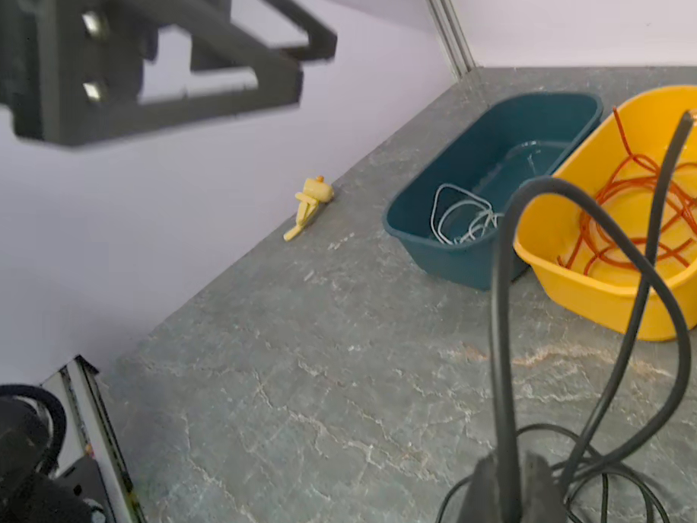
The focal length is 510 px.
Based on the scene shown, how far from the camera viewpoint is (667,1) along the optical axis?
0.55m

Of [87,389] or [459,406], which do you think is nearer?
[459,406]

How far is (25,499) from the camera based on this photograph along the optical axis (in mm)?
467

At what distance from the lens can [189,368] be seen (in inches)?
25.72

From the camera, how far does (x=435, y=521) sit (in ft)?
1.14

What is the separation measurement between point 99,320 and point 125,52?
651 mm

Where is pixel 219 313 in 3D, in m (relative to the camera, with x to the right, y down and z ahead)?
(-0.142, 0.053, 0.707)

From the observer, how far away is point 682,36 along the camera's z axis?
1.848ft

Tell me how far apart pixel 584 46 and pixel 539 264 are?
519 mm

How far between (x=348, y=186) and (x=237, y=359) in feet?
0.95

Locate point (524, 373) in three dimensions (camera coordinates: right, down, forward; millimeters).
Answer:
(134, 81, 383)

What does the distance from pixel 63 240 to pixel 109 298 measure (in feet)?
0.29

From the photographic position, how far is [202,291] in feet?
2.55

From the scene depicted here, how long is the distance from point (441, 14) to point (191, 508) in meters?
0.79

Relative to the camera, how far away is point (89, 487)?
0.58 m

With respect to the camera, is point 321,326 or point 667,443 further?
point 321,326

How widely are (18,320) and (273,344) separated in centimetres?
34.2

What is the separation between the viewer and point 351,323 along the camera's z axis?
1.797 ft

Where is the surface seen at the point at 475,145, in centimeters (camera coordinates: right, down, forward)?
(15.0, -12.9, 58.5)

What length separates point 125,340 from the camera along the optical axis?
82.7 cm

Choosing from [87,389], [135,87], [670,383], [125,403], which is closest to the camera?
[135,87]

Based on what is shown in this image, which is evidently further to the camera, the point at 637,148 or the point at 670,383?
the point at 637,148

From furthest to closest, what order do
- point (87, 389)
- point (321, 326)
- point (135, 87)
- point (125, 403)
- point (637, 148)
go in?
point (87, 389), point (125, 403), point (321, 326), point (637, 148), point (135, 87)
